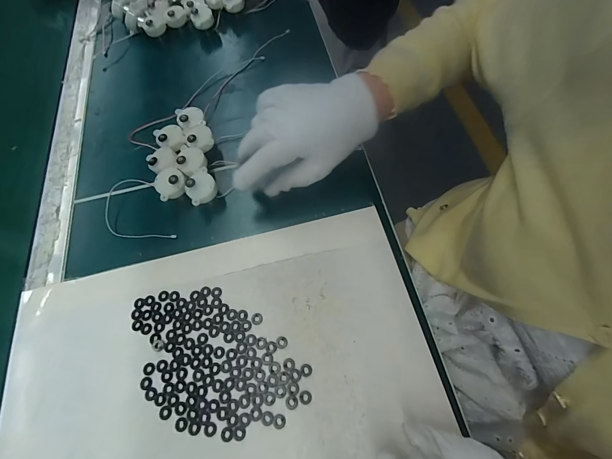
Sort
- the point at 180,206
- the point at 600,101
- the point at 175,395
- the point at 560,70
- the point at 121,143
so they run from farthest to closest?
the point at 121,143 → the point at 180,206 → the point at 175,395 → the point at 560,70 → the point at 600,101

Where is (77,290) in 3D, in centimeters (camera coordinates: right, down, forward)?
(-23.6, 6.3, 31.3)

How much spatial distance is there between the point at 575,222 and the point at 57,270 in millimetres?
466

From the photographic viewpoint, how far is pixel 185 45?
465 millimetres

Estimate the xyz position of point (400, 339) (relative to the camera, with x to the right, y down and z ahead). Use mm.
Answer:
(84, 97, 267)

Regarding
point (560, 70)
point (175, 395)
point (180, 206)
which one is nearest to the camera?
point (560, 70)

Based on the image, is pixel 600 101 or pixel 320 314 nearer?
pixel 600 101

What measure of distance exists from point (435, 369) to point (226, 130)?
0.35 meters

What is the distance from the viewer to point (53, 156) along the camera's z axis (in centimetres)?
38.9

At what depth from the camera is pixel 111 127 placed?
15.88 inches

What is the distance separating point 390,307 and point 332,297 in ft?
0.18

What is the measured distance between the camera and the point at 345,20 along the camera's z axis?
2.482 ft

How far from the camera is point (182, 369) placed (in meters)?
0.27

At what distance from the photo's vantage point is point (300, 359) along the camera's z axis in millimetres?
269

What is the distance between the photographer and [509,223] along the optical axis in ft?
0.81

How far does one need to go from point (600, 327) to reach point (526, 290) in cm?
4.8

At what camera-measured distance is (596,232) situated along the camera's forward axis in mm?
195

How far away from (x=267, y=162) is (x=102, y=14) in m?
0.47

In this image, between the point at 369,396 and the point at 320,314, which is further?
the point at 320,314

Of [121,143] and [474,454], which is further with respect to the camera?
[121,143]

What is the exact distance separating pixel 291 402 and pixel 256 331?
6.6 cm

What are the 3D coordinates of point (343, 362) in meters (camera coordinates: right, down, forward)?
(0.033, 0.116, 0.264)

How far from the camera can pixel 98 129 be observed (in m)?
0.41
